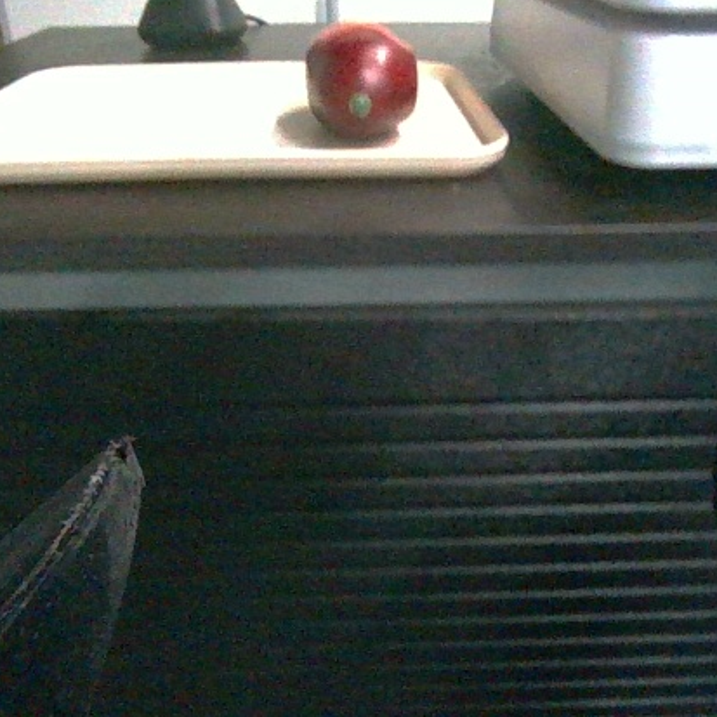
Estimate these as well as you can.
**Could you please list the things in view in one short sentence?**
I can see a red apple-like fruit, a cream tray, a silvery-white object, a dark object at the back, a dark ridged front and a dark pointed shape.

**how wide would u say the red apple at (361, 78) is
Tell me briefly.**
Maybe 5.9 cm.

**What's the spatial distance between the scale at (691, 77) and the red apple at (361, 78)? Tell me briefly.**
Just about 15.3 cm.

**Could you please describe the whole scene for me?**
A shiny red fruit that looks like an apple sits on a pale, cream-coloured tray on a dark surface. A silvery-white object stands to the right, and a dark object is behind the tray. Below, the front is dark with horizontal ridges, and a dark, pointed shape pokes in at the lower left.

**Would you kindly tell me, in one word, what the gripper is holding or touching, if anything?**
Nothing

